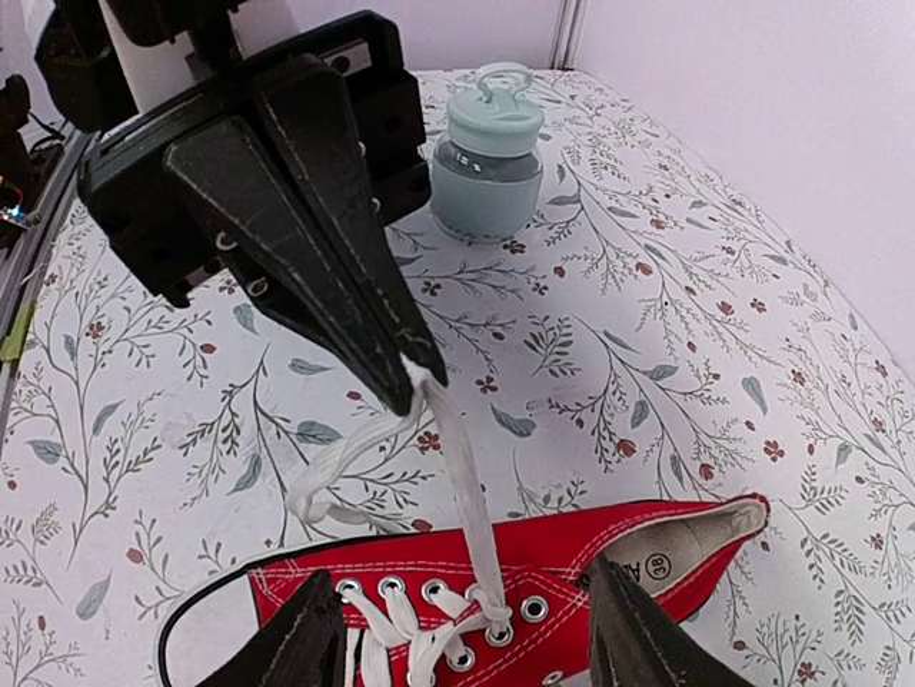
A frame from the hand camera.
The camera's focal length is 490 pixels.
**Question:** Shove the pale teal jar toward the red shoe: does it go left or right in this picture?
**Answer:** right

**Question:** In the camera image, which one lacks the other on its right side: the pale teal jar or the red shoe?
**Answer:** the red shoe

